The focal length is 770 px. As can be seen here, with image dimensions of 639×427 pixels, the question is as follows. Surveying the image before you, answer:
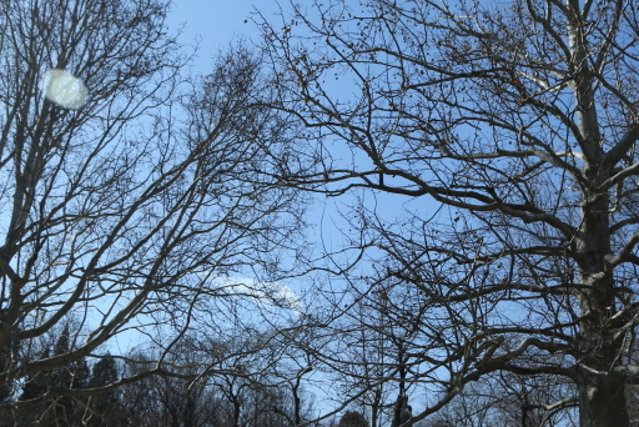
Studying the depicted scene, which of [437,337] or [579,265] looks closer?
[437,337]

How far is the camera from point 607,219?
11.4 m

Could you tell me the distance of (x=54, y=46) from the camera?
1826 centimetres

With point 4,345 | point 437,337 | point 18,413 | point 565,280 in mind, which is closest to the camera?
point 437,337

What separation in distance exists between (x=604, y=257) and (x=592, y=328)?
91.5 inches

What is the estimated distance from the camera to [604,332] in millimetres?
8283

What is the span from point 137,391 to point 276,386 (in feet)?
73.4

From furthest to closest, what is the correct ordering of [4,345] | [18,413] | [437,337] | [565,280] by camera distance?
[18,413]
[4,345]
[565,280]
[437,337]

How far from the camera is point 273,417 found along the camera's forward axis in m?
11.4

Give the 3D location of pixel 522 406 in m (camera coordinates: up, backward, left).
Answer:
(-2.51, -9.97, -2.64)

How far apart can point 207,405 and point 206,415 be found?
0.44m

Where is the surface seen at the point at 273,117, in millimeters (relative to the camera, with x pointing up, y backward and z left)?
(1299, -10521, 622)

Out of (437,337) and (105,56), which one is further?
(105,56)

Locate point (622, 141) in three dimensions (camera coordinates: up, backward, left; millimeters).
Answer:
(926, -9991, -3918)

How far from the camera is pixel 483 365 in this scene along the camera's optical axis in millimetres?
8010

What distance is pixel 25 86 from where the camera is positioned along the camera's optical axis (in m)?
17.8

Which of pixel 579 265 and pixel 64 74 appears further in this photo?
pixel 64 74

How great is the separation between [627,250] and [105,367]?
19.8m

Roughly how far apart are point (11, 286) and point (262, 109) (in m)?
9.95

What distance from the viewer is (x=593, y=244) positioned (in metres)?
10.7

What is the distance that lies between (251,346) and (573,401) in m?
5.01

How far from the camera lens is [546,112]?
28.2ft

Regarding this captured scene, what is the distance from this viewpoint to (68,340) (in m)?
20.9
